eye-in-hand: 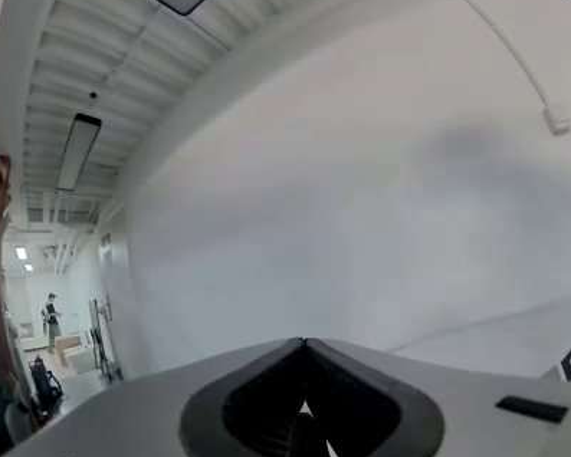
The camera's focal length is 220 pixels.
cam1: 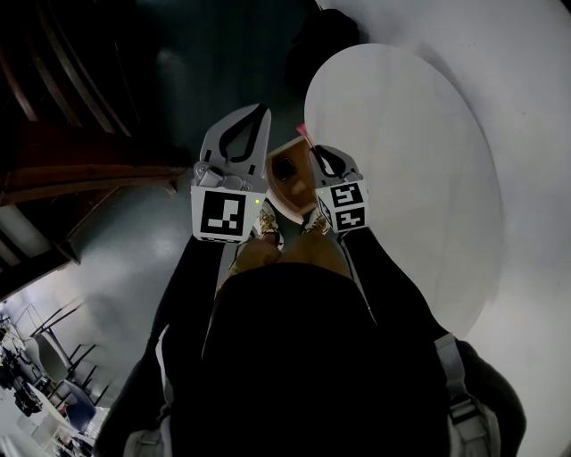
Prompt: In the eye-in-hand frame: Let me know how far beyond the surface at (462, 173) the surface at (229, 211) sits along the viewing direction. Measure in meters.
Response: Just about 0.576 m.

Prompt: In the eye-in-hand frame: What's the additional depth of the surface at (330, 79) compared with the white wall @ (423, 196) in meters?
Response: The surface at (330, 79) sits 0.198 m further back.

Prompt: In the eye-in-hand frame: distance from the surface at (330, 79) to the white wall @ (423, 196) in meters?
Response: Roughly 0.650 m in a straight line.

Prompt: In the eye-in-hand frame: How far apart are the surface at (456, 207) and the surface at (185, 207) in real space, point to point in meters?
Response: Somewhere around 1.469 m.

